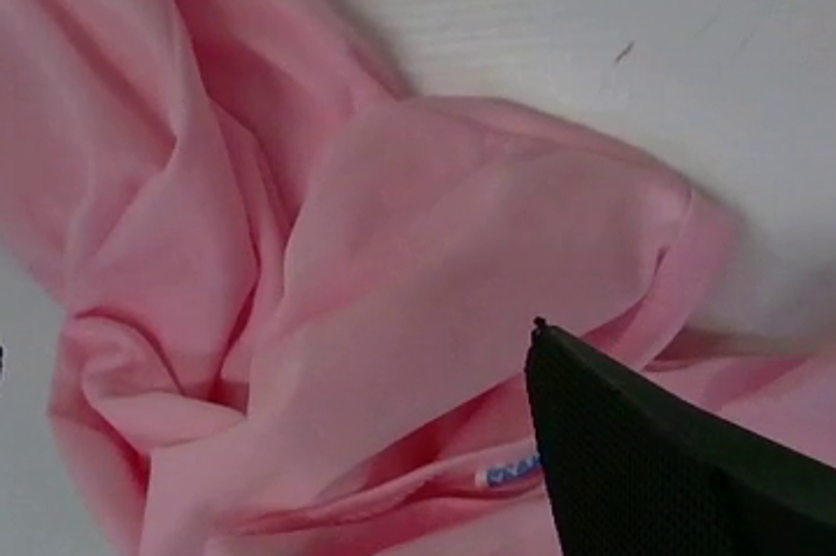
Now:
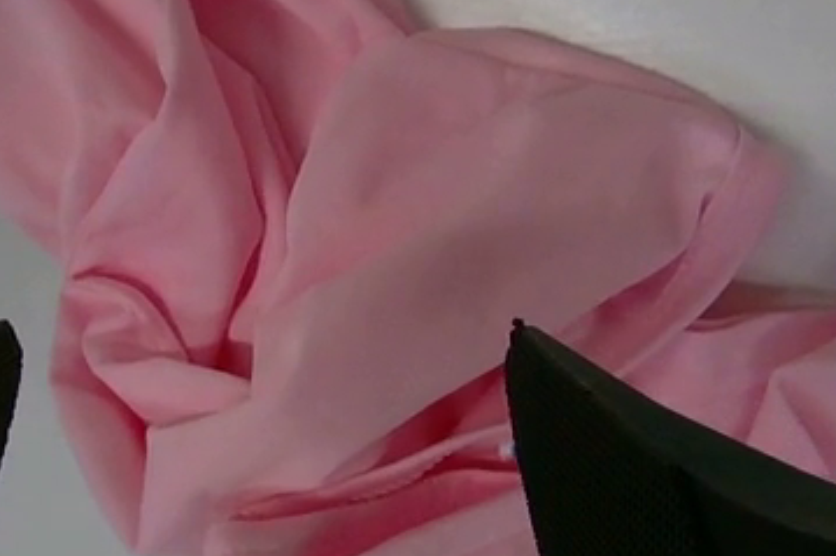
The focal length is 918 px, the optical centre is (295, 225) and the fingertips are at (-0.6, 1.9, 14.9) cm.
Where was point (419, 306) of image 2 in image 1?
[406, 341]
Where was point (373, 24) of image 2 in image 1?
[367, 90]
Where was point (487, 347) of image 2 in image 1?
[467, 381]
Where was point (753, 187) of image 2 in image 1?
[703, 242]
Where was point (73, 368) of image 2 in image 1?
[71, 403]
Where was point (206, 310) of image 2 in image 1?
[200, 349]
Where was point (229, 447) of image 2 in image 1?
[227, 465]
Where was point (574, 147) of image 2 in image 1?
[546, 203]
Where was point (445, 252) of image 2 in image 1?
[430, 293]
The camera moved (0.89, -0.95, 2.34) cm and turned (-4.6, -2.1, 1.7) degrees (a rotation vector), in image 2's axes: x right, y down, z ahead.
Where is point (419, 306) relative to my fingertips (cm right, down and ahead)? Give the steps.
Match in image 1: (406, 341)
Lens distortion: small
With the camera's turn undone = (406, 341) rotated by (4.6, 2.1, -1.7) degrees = (442, 263)
Shift in y = 263 - 306 = -43 px
Pixels from centre = 263 - 225 = 38 px
Depth = (focal length × move down - pixels from centre × move ahead) / shift = (918 × (-0.95) - 38 × 2.34) / (-43) = (-872.1 - 88.92) / (-43) = -961.02 / (-43) = 22.3 cm
Right of the camera = (x - centre x) × depth / focal length = (419 - 295) × 22.3 / 918 = 3.0 cm
Down from the camera = (y - centre y) × depth / focal length = (306 - 225) × 22.3 / 918 = 2.0 cm
Offset = (right, down, depth) - fingertips = (3.0, 2.0, 22.3) - (-0.6, 1.9, 14.9) = (3.6, 0.1, 7.4) cm
If I closed now, would that point be between the fingertips? no
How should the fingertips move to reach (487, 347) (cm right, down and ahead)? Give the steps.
Match in image 1: (467, 381)
Lens distortion: small
With the camera's turn undone = (467, 381) rotated by (4.6, 2.1, -1.7) degrees = (504, 301)
Shift in y = 301 - 347 = -46 px
Pixels from centre = 301 - 225 = 76 px
Depth = (focal length × move down - pixels from centre × move ahead) / shift = (918 × (-0.95) - 76 × 2.34) / (-46) = (-872.1 - 177.84) / (-46) = -1049.94 / (-46) = 22.8 cm
Right of the camera = (x - centre x) × depth / focal length = (487 - 295) × 22.8 / 918 = 4.8 cm
Down from the camera = (y - centre y) × depth / focal length = (347 - 225) × 22.8 / 918 = 3.0 cm
Offset = (right, down, depth) - fingertips = (4.8, 3.0, 22.8) - (-0.6, 1.9, 14.9) = (5.4, 1.1, 7.9) cm
If I closed now, would that point be between the fingertips? no
